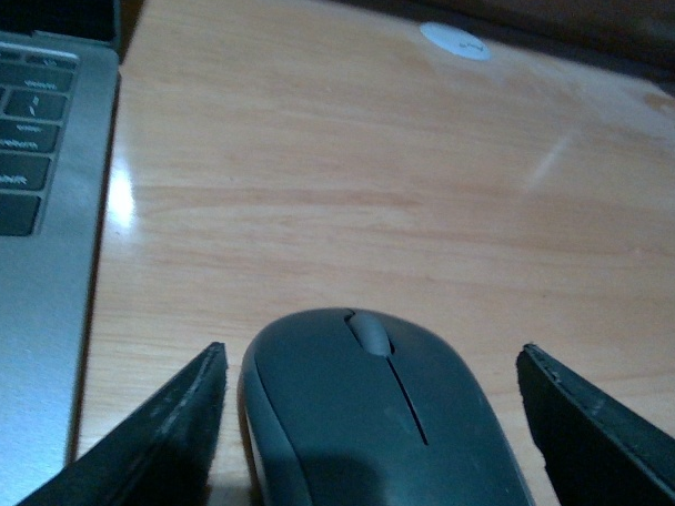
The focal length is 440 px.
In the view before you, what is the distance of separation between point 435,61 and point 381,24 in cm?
6.3

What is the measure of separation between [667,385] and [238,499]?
0.189m

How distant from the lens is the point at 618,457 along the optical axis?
0.070 metres

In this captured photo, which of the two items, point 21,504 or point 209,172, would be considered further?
point 209,172

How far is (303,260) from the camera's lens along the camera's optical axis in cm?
18.2

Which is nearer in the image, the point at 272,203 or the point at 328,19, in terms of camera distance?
the point at 272,203

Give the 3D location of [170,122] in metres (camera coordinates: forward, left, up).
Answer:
(0.216, 0.082, 0.064)

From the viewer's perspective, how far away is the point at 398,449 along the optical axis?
0.298 ft

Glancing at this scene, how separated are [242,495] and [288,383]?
0.122 ft

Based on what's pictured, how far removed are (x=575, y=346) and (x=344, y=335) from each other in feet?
0.424

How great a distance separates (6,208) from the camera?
0.136m

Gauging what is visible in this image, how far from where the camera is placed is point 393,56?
354mm

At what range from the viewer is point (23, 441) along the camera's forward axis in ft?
0.315

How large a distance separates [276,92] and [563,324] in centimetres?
20.0

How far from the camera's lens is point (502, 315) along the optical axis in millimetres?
194

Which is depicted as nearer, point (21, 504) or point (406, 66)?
point (21, 504)

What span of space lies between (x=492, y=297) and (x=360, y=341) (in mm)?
106

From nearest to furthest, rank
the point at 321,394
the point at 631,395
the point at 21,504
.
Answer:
the point at 21,504, the point at 321,394, the point at 631,395

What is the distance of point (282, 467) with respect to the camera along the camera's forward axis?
9.0 cm

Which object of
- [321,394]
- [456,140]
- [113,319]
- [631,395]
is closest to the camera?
[321,394]

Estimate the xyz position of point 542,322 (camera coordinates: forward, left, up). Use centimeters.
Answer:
(19.9, -9.2, -3.1)

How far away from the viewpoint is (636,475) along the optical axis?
0.220 ft

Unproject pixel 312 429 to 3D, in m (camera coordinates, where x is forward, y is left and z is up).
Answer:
(0.093, 0.005, -0.038)
